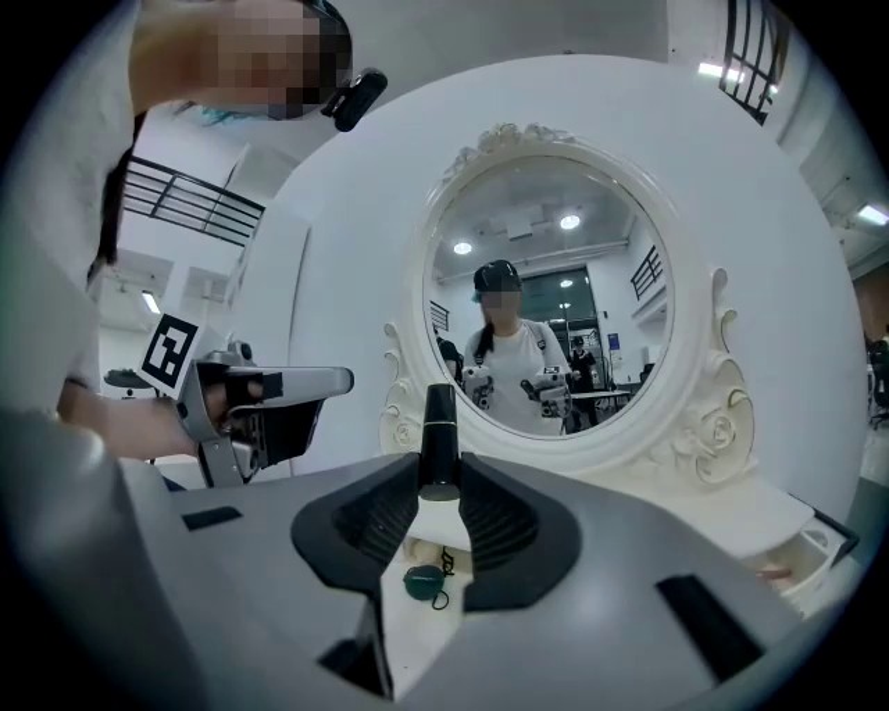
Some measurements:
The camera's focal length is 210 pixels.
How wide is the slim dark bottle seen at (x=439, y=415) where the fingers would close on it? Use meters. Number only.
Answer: 0.019
